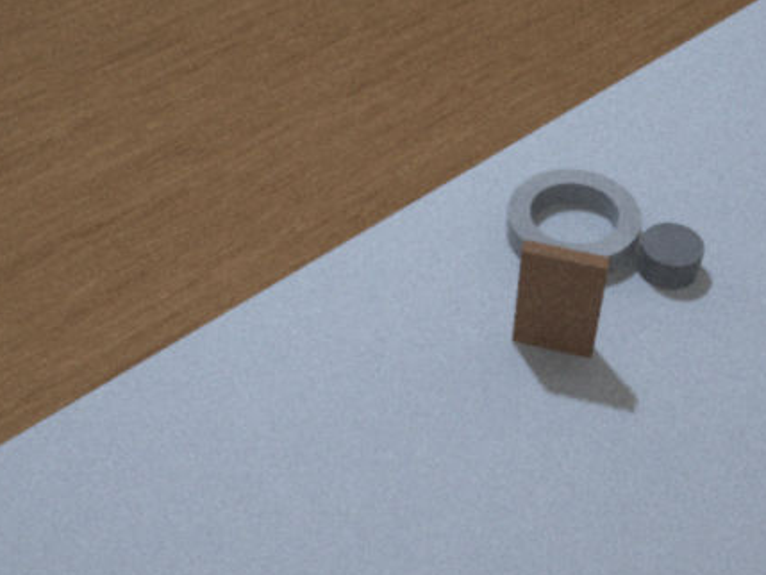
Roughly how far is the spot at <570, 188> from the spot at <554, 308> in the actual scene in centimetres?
17.7cm
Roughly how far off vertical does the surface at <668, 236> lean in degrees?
90 deg
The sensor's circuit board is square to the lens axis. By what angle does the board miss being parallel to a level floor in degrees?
44 deg
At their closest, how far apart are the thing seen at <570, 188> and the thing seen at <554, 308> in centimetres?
6.6cm
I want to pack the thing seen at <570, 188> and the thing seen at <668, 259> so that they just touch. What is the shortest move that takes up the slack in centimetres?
0.5cm
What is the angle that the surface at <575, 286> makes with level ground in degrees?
90 deg
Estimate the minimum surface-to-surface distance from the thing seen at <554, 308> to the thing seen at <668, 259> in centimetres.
8.8cm
